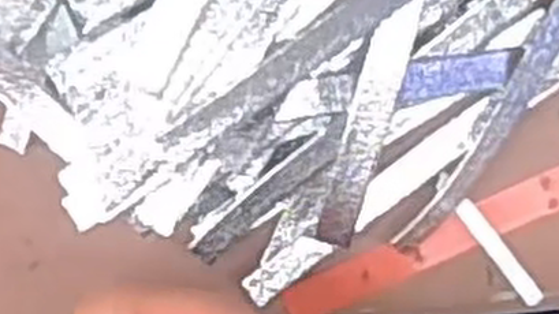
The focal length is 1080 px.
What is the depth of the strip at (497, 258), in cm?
26.9
